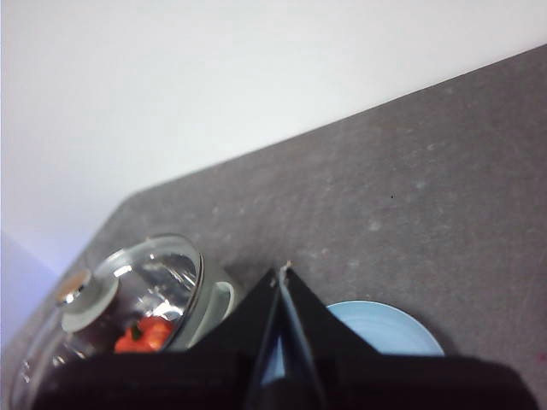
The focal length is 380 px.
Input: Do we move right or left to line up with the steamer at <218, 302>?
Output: left
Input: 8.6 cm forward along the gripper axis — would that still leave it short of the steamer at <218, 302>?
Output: yep
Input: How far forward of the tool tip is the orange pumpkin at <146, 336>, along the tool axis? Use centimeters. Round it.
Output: 22 cm
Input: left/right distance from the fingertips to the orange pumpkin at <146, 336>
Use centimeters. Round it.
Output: 14 cm left
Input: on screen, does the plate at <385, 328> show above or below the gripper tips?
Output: below
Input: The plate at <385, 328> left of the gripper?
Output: nope
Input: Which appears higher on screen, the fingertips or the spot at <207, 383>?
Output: the fingertips
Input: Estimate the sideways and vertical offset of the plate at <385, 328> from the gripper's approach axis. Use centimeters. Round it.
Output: 11 cm right / 18 cm down
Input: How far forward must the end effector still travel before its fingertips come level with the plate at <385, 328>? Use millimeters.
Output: 201 mm
